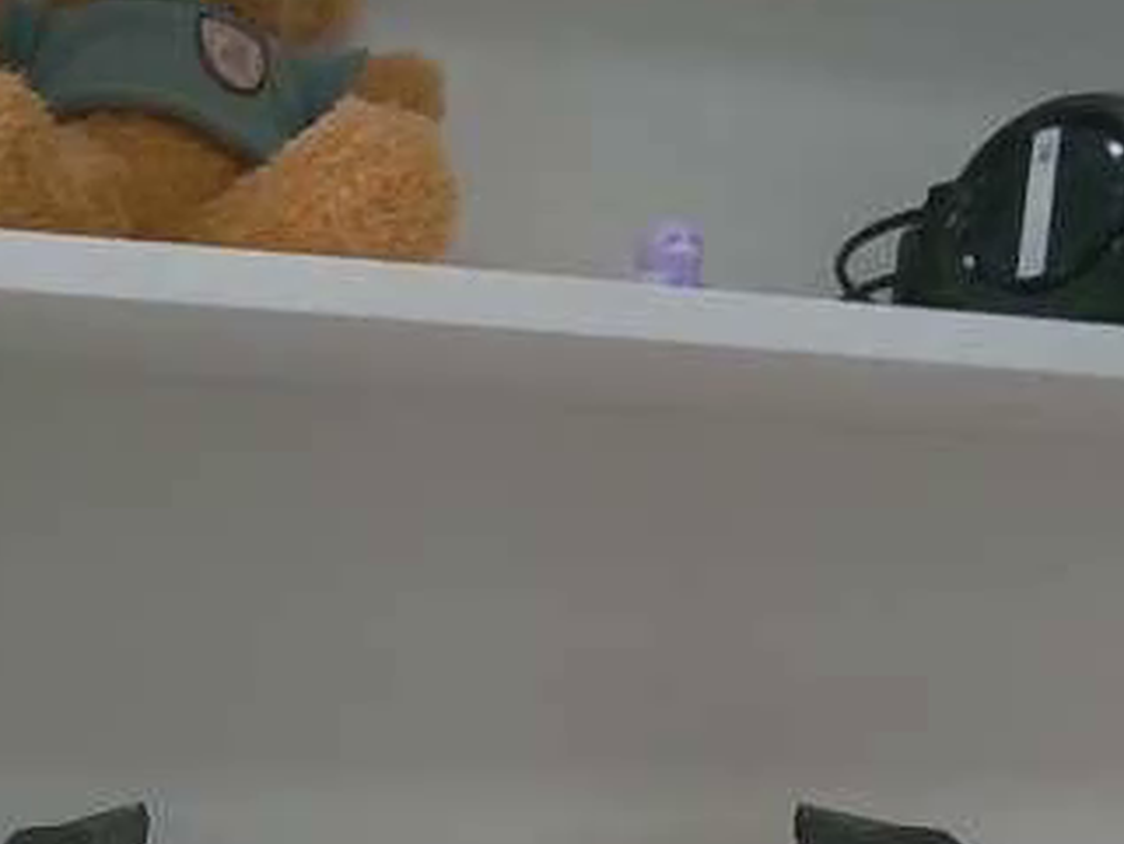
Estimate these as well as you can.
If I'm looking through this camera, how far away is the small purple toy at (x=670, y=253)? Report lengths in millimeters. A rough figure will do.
533 mm
